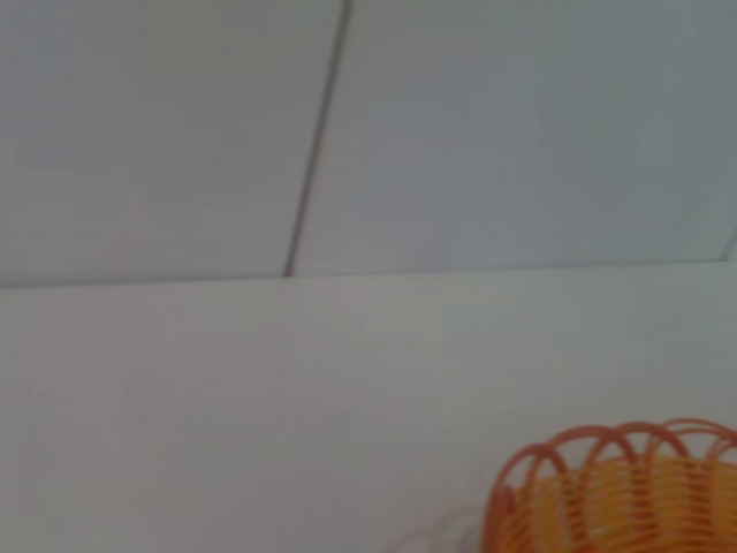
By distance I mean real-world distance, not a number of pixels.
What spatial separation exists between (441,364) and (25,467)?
0.186 meters

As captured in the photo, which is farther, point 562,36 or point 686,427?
point 562,36

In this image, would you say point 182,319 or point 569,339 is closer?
point 182,319

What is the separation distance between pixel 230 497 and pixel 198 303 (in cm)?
12.2

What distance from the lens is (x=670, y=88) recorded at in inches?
16.95

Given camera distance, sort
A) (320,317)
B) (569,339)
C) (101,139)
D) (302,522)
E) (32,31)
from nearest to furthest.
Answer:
(302,522), (32,31), (101,139), (320,317), (569,339)

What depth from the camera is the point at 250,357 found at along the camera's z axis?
1.021 ft

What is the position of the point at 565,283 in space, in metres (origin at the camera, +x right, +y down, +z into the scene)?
(0.133, 0.003, 0.457)

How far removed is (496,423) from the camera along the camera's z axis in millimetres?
311

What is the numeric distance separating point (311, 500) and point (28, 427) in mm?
102

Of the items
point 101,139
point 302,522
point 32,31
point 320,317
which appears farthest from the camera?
point 320,317

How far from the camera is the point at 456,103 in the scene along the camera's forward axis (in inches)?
14.58

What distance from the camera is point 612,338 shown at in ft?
1.337

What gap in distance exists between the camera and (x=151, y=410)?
268mm

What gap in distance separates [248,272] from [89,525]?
17.9cm

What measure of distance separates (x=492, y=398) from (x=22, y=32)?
24.8 centimetres

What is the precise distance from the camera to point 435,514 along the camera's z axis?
0.839 ft

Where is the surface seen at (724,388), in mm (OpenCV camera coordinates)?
(198, 59, 385)

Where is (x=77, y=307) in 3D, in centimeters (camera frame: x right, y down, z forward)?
(-12.6, 1.2, 31.4)

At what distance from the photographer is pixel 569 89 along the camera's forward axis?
0.397 meters

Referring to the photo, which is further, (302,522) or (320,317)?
(320,317)

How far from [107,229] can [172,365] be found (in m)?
0.079

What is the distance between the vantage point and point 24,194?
0.997ft
